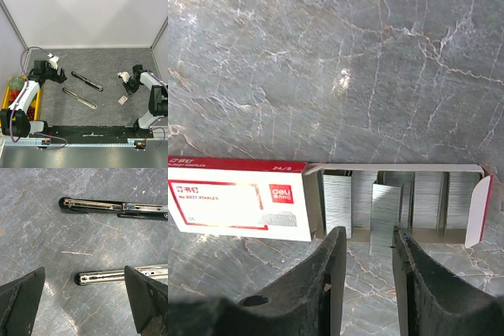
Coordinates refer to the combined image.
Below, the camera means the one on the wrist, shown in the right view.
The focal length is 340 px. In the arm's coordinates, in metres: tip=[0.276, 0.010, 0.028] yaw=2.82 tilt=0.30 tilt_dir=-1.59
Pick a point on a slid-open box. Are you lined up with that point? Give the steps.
Slid-open box: pixel (236, 202)
Spot straight below the gripper: (369, 223)
Gap right in the picture ≈ -0.061 m
Gap up in the picture ≈ 0.008 m
Picture right, in the arm's axes = (cos(yaw), sin(yaw)) = (cos(2.82), sin(2.82)) = (-0.949, 0.316)
Picture up, in the arm's axes = (-sin(yaw), cos(yaw)) = (-0.316, -0.949)
Move = gap right × picture right + gap up × picture up = -0.061 × (-0.949, 0.316) + 0.008 × (-0.316, -0.949) = (0.055, -0.027) m
Target = tip + move = (0.276, 0.010) + (0.055, -0.027) = (0.331, -0.017) m
Distance to move = √(0.055² + (-0.027)²) = 0.061 m
Lined up (within 0.02 m)? 0.061 ≥ 0.02, so no
